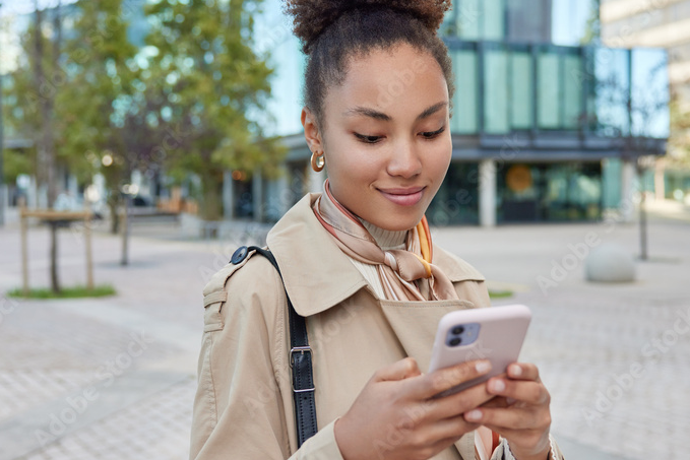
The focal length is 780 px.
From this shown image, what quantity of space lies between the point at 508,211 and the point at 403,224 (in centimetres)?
3660

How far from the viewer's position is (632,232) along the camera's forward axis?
1203 inches

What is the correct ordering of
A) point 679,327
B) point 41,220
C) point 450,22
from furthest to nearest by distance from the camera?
point 450,22 → point 41,220 → point 679,327

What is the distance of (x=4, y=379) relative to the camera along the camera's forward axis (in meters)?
7.06

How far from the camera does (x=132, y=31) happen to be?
53020 millimetres

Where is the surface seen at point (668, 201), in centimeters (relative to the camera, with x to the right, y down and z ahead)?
(2519, -222, 6084)

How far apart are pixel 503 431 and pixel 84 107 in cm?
2389

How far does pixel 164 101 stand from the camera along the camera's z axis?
2137cm

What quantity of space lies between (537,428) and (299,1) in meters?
0.90

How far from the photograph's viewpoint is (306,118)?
157 cm

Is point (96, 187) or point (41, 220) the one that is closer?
point (41, 220)

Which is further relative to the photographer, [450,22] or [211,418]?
[450,22]

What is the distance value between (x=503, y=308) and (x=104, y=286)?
13.0 meters

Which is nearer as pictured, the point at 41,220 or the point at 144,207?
the point at 41,220

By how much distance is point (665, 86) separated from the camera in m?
21.0

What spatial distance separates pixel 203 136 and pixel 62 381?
679 inches

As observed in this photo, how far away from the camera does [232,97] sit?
2478cm

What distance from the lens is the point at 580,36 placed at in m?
36.6

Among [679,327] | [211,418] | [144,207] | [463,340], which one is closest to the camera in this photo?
[463,340]

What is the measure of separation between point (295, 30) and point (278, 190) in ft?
131

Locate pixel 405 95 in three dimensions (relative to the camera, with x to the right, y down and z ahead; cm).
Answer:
(11, -24, 139)

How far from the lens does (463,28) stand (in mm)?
33516

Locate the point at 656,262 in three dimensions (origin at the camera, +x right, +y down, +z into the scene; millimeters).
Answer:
(7150, 744, 17900)
